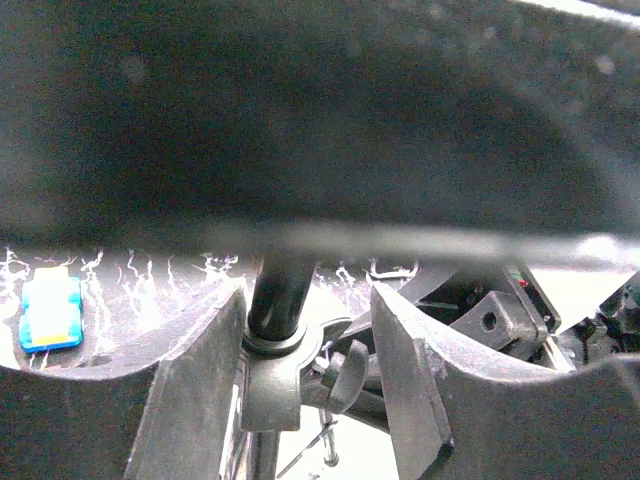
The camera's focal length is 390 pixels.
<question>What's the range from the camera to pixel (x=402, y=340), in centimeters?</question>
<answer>9.9</answer>
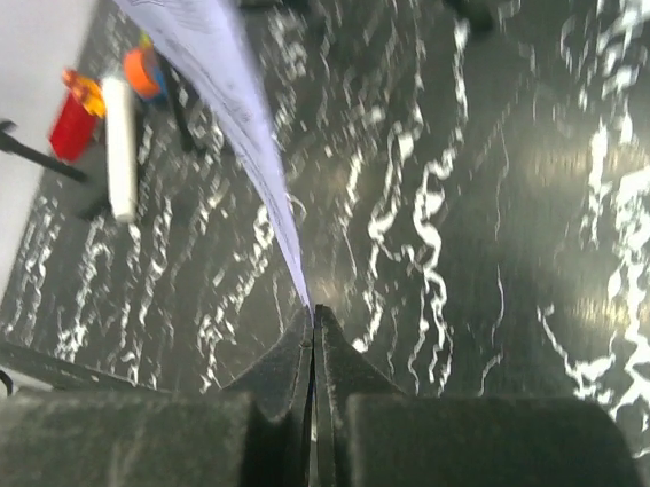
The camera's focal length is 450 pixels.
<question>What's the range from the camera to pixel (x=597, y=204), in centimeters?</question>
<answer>29.8</answer>
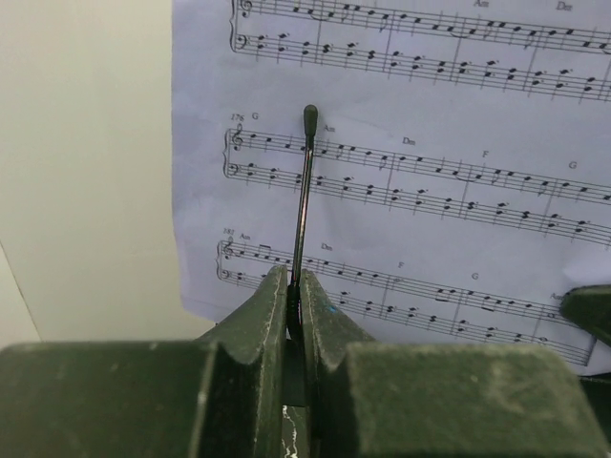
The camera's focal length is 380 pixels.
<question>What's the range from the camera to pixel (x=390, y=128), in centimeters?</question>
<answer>15.5</answer>
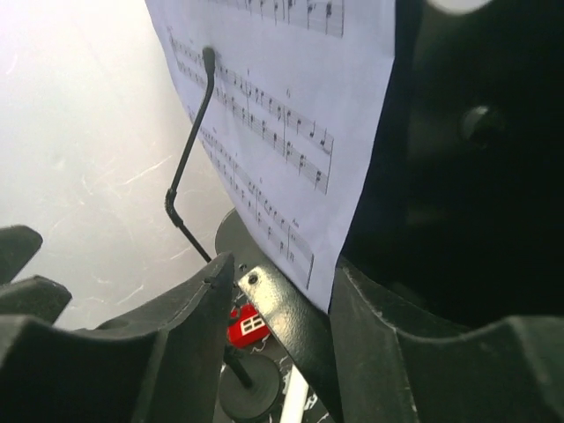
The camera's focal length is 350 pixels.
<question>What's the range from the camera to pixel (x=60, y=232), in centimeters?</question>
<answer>52.6</answer>
